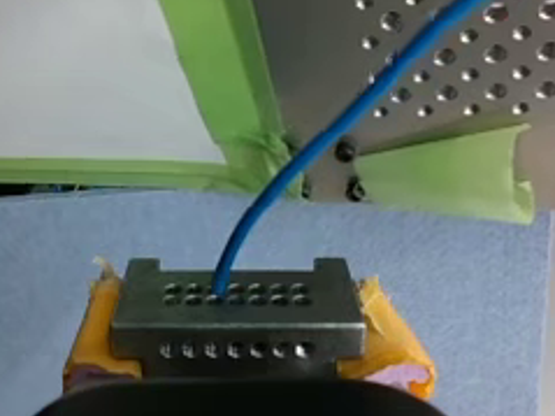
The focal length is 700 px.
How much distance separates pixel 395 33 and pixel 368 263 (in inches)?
7.27

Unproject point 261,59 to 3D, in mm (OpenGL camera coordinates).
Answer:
(-8, 70, -331)

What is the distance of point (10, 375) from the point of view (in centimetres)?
56.3

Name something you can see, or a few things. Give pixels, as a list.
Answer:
- blue cable (379,84)

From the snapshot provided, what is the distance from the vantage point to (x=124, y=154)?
1.370ft

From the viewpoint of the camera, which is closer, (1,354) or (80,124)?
(80,124)

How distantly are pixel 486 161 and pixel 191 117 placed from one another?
0.15 m

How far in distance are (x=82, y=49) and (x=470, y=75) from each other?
0.625ft

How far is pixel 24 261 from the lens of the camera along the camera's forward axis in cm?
48.7

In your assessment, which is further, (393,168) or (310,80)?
(393,168)

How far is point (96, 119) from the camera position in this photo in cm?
39.7

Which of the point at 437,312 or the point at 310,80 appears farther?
the point at 437,312

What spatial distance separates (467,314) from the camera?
0.47 m

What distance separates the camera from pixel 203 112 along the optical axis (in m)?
0.37

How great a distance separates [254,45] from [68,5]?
0.09 m

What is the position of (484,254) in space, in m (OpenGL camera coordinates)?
(0.126, -0.029, -0.441)

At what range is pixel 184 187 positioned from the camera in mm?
432

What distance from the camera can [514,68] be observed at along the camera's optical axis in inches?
12.03
